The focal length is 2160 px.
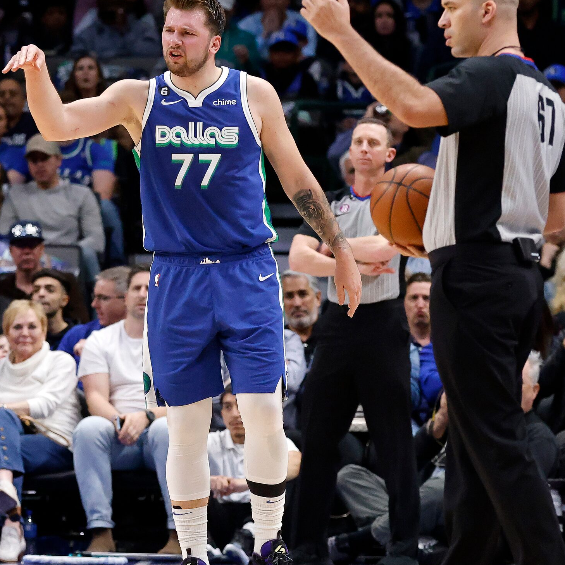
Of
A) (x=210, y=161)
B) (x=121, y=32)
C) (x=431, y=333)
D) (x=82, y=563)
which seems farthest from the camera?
(x=121, y=32)

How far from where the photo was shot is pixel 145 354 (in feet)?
28.3

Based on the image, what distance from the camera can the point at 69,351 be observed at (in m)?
15.2

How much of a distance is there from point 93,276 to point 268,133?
951 cm

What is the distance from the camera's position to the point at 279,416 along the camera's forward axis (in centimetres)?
849

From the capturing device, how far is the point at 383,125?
11.8 metres

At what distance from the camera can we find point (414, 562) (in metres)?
11.0

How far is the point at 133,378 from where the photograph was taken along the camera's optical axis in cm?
1364

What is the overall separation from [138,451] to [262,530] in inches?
175

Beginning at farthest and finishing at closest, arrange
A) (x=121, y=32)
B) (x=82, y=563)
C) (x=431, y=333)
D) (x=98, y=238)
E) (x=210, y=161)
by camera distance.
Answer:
(x=121, y=32) → (x=98, y=238) → (x=82, y=563) → (x=210, y=161) → (x=431, y=333)

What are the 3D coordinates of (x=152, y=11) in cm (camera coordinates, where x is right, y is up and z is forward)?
(-155, 323, 2575)

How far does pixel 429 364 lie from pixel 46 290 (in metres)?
3.44

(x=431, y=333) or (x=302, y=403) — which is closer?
(x=431, y=333)

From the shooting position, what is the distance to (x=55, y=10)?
2492 cm

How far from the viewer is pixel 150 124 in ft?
27.8

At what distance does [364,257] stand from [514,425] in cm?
396

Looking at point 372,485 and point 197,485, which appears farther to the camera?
point 372,485

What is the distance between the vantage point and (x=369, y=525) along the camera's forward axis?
40.9 feet

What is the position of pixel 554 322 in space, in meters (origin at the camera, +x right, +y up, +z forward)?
(1.91, -0.28, 15.13)

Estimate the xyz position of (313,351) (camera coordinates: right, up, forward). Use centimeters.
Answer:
(21, -47, 1465)

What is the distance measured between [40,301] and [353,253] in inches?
222

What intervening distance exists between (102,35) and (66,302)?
29.9ft

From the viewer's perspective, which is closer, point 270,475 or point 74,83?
point 270,475
